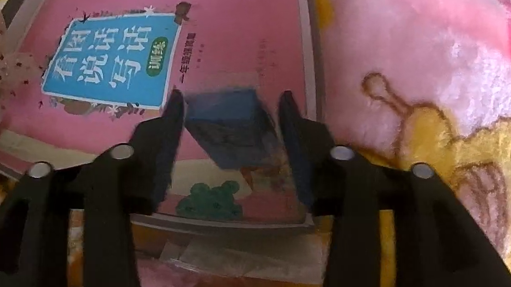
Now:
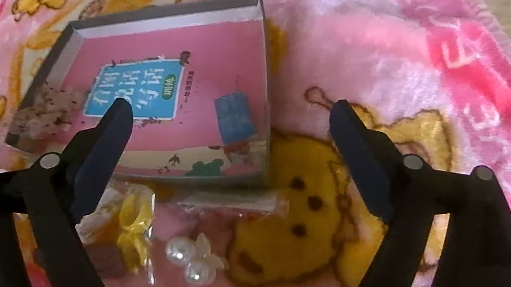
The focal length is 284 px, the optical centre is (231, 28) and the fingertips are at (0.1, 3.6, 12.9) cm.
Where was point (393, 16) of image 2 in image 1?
out of view
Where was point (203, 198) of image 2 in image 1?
[209, 252]
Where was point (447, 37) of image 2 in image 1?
out of view
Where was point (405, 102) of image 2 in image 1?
[484, 105]
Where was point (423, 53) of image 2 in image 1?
[502, 40]
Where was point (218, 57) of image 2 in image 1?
[233, 14]
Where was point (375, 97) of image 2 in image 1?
[453, 95]
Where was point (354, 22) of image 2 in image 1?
out of view
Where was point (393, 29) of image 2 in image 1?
[470, 1]
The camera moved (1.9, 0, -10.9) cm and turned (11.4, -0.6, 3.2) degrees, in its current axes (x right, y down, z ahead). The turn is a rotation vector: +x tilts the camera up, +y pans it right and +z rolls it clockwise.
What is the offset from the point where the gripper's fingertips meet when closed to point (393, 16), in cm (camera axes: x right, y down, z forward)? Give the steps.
Same point in image 1: out of view, so can't triangulate
Estimated depth ≈ 29.2 cm
Right of the camera ≈ 18.9 cm
Down from the camera ≈ -1.4 cm
From the fingertips = (right, down, depth) − fingertips = (18.9, -1.4, 29.2) − (0.1, 3.6, 12.9) = (18.8, -5.0, 16.3) cm
Between the fingers? no
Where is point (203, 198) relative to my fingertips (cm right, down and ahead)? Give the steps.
Same point in image 1: (209, 252)
Lens distortion: too large to triangulate
Estimated depth ≈ 19.0 cm
Right of the camera ≈ -2.1 cm
Down from the camera ≈ 13.1 cm
From the fingertips = (right, down, depth) − fingertips = (-2.1, 13.1, 19.0) − (0.1, 3.6, 12.9) = (-2.2, 9.5, 6.1) cm
Between the fingers? no
